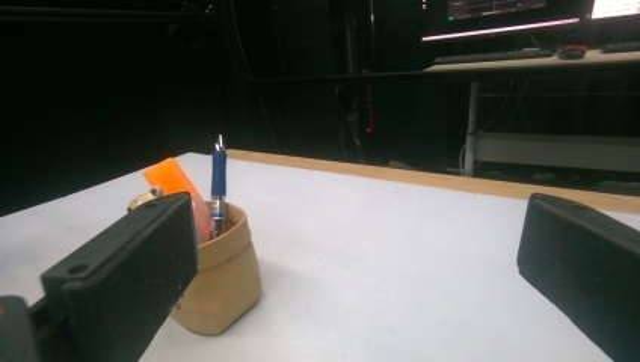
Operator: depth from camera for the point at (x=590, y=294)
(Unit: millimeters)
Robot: 67
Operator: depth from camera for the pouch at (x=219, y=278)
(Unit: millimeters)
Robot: 226
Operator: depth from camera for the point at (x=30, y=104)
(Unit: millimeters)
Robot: 896
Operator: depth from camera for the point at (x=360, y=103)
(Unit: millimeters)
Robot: 2190
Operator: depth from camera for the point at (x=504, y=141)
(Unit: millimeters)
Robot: 1584
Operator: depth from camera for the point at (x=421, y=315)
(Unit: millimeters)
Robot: 237
